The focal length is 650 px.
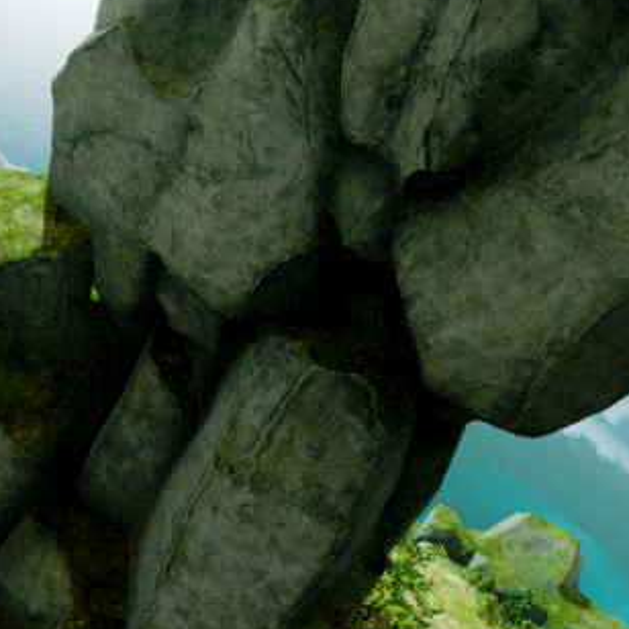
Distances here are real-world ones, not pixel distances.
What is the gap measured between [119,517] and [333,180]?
5.89 meters

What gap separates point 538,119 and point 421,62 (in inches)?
41.2

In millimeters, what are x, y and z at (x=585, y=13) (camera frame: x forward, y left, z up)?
(5282, -1942, 2254)

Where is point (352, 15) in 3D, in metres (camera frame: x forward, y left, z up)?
(6.70, -0.33, 3.03)

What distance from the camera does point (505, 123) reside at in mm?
5700

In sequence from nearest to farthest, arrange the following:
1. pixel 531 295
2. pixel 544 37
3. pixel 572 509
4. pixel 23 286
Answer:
pixel 544 37 → pixel 531 295 → pixel 23 286 → pixel 572 509

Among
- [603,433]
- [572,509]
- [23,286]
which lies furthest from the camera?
[603,433]

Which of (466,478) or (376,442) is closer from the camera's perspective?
(376,442)

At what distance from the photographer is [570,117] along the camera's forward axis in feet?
18.5

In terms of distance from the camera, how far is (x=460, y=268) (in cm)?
630

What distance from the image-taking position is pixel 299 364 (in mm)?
7555

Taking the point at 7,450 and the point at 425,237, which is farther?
the point at 7,450

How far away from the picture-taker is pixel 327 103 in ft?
22.3

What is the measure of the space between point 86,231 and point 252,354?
10.3 feet

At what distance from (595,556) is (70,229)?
162 feet

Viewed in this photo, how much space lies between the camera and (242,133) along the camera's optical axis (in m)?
7.01

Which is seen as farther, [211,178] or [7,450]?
[7,450]

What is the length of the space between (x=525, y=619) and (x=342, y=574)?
1684cm

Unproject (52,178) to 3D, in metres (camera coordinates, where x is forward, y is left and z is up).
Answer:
(9.17, 3.94, 2.04)

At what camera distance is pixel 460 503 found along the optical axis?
50.2 metres

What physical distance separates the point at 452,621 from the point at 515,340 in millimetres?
16088

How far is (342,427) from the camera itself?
7590mm

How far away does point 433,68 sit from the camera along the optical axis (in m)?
5.55
